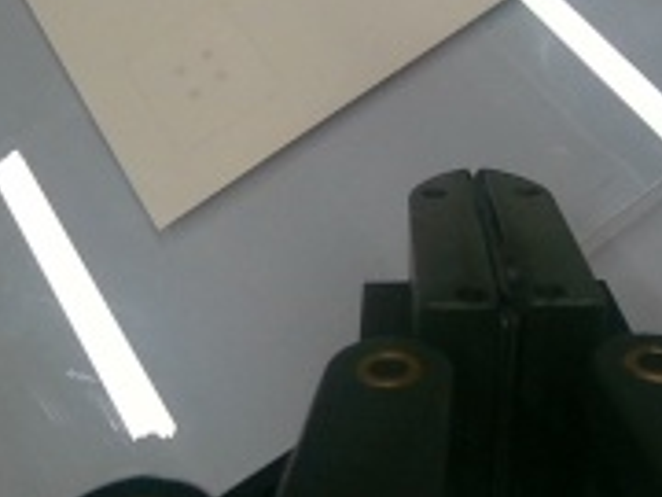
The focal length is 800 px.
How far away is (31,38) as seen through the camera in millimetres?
172

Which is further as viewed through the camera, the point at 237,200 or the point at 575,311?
the point at 237,200

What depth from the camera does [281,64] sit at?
15.8 centimetres

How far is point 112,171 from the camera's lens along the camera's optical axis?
158mm

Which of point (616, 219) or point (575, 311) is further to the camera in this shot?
point (616, 219)

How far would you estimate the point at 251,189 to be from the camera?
0.494 feet

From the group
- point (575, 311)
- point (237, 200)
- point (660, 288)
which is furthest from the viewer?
point (237, 200)

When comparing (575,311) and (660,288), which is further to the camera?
(660,288)

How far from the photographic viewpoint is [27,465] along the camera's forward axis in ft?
0.471

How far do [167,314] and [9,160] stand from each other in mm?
49

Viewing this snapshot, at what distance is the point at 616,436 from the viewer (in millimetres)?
64

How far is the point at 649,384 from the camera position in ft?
0.217

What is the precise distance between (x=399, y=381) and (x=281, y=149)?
0.289 feet

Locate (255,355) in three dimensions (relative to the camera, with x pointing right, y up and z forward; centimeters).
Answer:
(-1.2, -1.8, 14.1)

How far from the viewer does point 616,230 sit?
0.134m

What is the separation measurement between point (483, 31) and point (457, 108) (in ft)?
0.057

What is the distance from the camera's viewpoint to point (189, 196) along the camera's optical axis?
0.502ft

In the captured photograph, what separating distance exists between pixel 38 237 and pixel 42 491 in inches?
1.80

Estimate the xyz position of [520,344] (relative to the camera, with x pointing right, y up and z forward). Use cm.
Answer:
(1.9, -0.9, 7.8)

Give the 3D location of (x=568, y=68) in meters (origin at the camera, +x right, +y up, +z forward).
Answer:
(0.045, 0.034, 0.145)

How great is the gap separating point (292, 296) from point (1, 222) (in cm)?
6.0

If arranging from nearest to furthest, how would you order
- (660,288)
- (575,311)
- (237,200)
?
(575,311)
(660,288)
(237,200)

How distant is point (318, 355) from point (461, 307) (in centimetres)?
6.4
